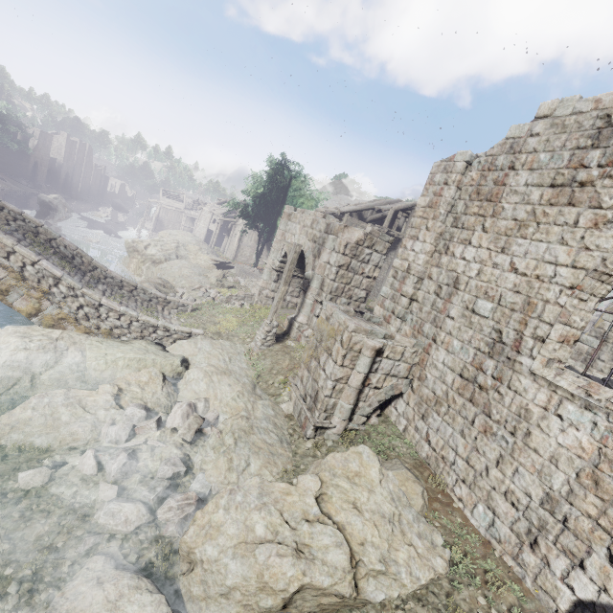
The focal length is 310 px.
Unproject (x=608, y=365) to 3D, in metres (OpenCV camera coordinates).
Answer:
(12.65, 2.47, 12.83)

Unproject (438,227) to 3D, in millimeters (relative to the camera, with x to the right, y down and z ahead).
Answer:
(4042, -2425, 9406)

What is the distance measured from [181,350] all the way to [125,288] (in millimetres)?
5444

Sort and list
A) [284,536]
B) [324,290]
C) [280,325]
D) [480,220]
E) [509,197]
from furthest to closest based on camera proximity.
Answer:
[280,325] > [324,290] > [480,220] > [509,197] > [284,536]

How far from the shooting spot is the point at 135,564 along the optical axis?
5551 millimetres

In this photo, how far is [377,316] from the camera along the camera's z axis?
10.8 metres

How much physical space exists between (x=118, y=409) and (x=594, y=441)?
1102 centimetres

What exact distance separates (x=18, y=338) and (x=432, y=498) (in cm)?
1303

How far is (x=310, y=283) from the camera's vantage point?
48.0ft

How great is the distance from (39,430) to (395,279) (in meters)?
11.0

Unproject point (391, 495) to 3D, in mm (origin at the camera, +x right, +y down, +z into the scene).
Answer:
(1530, 3414, 5531)

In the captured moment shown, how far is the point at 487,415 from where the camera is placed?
7.28 m

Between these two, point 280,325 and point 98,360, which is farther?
point 280,325

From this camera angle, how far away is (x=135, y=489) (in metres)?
6.87

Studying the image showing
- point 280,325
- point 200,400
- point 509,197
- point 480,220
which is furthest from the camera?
point 280,325

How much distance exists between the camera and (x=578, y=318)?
6.34m

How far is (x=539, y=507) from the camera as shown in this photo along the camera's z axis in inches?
236

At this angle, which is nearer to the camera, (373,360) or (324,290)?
(373,360)

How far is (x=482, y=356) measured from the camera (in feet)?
25.3

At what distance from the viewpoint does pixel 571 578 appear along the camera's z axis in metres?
5.39

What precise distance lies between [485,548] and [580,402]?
3627mm

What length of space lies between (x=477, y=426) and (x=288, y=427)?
520cm

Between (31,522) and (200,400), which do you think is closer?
(31,522)
